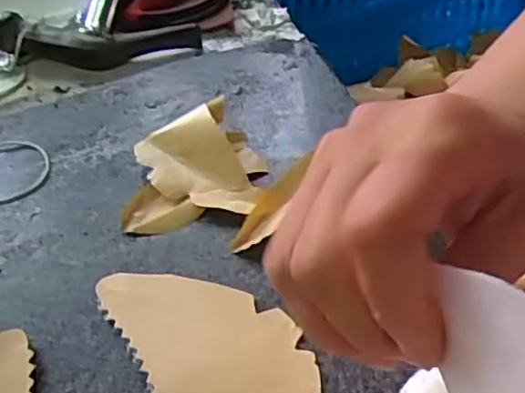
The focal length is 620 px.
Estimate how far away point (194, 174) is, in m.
0.34
